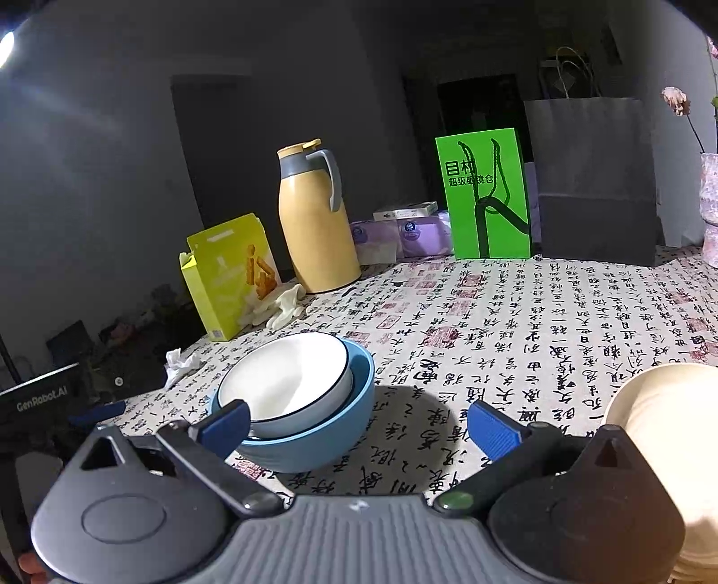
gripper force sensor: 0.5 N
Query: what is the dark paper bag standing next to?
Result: the dark paper bag is standing next to a bright green box with chinese writing on it.
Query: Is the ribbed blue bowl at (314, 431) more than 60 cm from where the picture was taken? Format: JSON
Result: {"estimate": false}
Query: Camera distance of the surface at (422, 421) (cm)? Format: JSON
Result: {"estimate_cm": 31.5}
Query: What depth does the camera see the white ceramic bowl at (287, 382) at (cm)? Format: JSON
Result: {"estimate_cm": 33.6}
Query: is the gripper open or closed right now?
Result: it's open
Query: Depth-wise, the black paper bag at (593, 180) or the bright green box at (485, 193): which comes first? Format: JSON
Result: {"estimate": "black paper bag"}
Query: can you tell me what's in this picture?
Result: a gripper with blue pads reaches over a table covered in a cloth printed with chinese characters, with nested bowls, a yellow jug, some boxes and a dark paper bag on it.
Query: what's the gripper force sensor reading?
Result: 0.5 N
